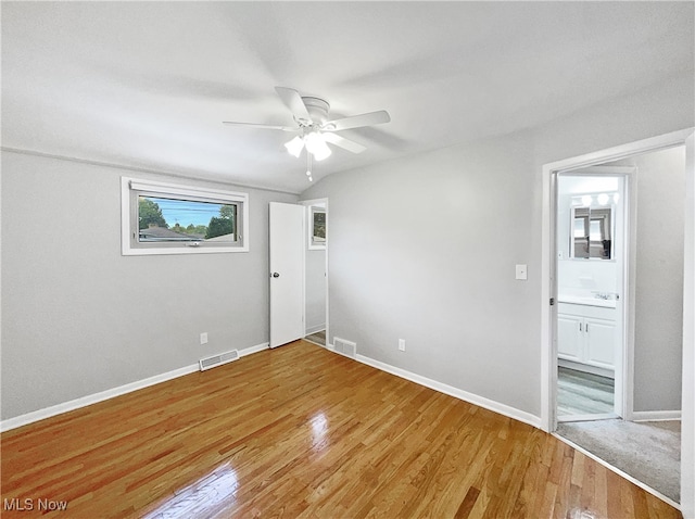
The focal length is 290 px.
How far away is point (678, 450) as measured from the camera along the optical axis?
78.0 inches

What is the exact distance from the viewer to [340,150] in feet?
9.57

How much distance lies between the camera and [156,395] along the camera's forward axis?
2742 millimetres

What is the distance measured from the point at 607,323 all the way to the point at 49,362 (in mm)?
5308

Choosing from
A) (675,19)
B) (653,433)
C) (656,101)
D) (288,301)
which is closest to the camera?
(675,19)

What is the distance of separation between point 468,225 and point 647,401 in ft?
6.66

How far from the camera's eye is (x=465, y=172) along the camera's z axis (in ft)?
8.59

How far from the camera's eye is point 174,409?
98.7 inches

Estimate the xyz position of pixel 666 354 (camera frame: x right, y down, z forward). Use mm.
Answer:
(2562, 764, 2291)

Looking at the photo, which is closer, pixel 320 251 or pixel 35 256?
pixel 35 256

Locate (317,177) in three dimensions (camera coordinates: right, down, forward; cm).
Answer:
(-41, -112, 388)

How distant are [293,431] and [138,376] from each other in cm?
183

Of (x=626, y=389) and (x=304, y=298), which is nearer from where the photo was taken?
(x=626, y=389)

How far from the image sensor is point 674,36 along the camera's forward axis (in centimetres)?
130

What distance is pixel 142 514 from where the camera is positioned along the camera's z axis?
1532mm

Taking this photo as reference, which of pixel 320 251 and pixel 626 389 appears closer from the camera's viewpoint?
pixel 626 389

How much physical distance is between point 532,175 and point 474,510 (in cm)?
227

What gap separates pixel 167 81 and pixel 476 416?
3.25 m

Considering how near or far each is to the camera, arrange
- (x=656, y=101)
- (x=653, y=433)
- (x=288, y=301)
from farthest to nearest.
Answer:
(x=288, y=301) → (x=653, y=433) → (x=656, y=101)

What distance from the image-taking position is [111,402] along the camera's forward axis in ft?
8.63

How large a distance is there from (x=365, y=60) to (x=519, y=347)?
7.82 feet

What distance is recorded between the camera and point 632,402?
236 cm

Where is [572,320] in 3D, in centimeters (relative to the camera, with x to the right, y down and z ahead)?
(256, 70, 323)
